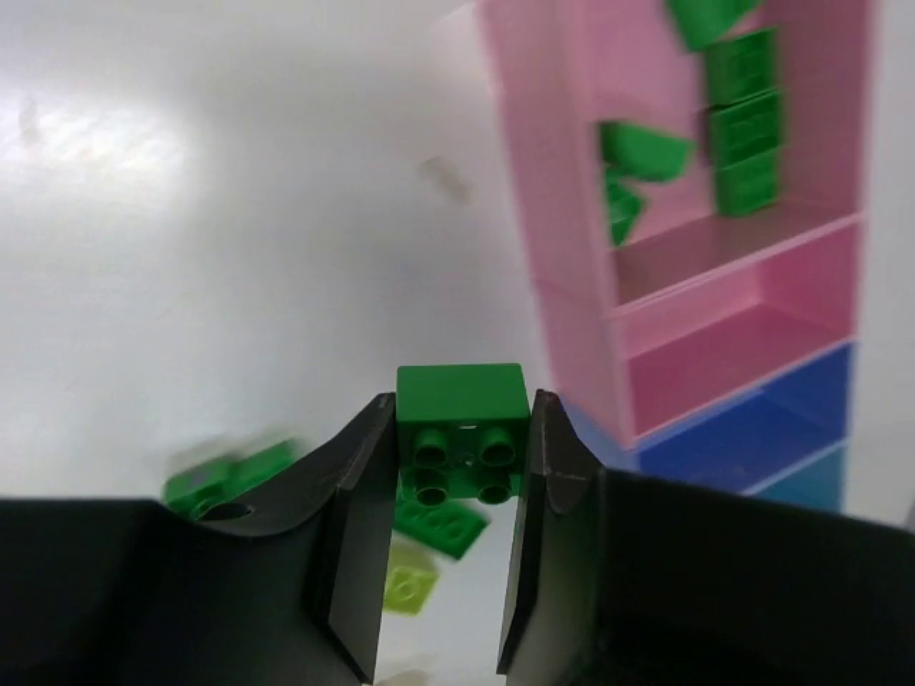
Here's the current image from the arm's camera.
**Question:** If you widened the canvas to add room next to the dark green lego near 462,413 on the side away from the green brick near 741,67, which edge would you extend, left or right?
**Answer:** left

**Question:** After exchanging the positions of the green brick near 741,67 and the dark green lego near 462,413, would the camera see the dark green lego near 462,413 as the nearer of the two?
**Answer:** no

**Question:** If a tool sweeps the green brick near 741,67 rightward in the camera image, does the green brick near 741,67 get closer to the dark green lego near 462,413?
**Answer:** no

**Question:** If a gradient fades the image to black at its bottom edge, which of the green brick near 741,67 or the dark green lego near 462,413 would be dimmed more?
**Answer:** the dark green lego

